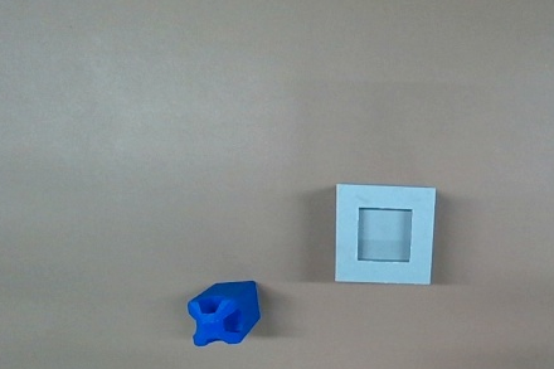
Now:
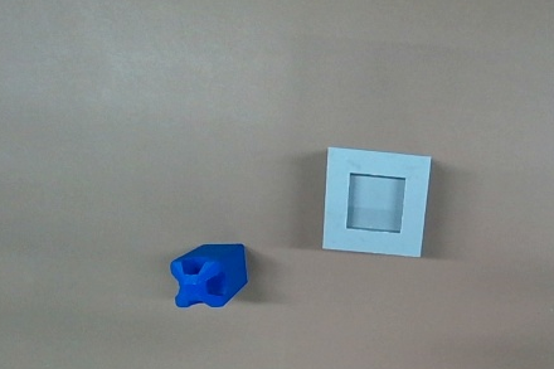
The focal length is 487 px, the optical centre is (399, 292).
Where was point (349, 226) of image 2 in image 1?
[360, 258]
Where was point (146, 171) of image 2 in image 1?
[159, 216]
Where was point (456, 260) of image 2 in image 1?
[462, 284]
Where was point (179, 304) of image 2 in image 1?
[197, 342]
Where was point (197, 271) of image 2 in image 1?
[214, 310]
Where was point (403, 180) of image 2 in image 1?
[410, 212]
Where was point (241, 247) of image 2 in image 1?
[252, 284]
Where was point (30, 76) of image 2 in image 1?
[46, 132]
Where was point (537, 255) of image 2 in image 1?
[540, 275]
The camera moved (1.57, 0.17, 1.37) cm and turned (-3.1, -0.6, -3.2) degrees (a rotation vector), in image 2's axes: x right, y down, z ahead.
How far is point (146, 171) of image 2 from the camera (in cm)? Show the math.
Match in image 1: (159, 216)
Lens distortion: small
Without the rotation = (159, 216) rotated by (3.1, 0.6, 3.2) degrees = (168, 176)
Shift in x = 168 - 146 = 22 px
Pixels from centre = 168 - 399 = -231 px
Depth = (focal length · move right - pixels from centre · move ahead) / shift = (487 · 1.57 - (-231) · 1.37) / 22 = (764.59 - (-316.47)) / 22 = 1081.06 / 22 = 49.1 cm
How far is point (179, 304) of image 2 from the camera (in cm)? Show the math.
Match in image 1: (197, 342)
Lens distortion: small
Without the rotation = (197, 342) rotated by (3.1, 0.6, 3.2) degrees = (202, 304)
Shift in x = 202 - 179 = 23 px
Pixels from centre = 202 - 399 = -197 px
Depth = (focal length · move right - pixels from centre · move ahead) / shift = (487 · 1.57 - (-197) · 1.37) / 23 = (764.59 - (-269.89)) / 23 = 1034.48 / 23 = 45.0 cm
